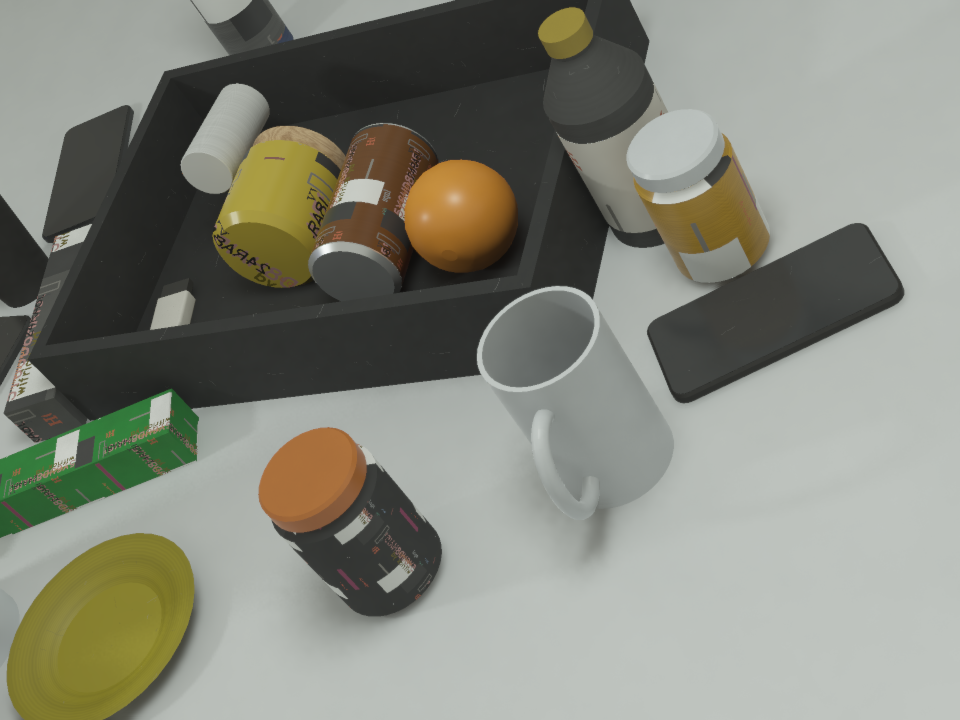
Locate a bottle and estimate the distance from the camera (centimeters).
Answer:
[601, 117], 94.9 centimeters

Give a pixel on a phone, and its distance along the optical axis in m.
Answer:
[86, 170], 1.393 m

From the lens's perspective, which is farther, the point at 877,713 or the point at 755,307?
the point at 755,307

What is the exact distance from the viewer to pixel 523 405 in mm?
846

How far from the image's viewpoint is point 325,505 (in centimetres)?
85.8

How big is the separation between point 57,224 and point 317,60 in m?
0.288

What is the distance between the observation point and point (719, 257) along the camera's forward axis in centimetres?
95.9

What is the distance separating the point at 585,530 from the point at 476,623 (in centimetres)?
8.1

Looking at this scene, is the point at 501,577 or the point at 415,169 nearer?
the point at 501,577

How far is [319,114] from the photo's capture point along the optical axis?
4.222 feet

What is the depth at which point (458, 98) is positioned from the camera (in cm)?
122.2

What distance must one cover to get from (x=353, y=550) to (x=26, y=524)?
353mm

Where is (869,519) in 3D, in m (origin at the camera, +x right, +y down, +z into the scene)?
(0.203, 0.083, 0.829)

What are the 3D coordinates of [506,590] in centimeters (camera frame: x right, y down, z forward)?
(1.5, 13.2, 90.6)

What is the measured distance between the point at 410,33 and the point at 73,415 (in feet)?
1.244

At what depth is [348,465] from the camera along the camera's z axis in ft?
2.848

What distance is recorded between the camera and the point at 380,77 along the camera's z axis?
1.239 metres

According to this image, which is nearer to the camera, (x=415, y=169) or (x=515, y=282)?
(x=515, y=282)

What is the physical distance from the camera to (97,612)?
103.9 centimetres
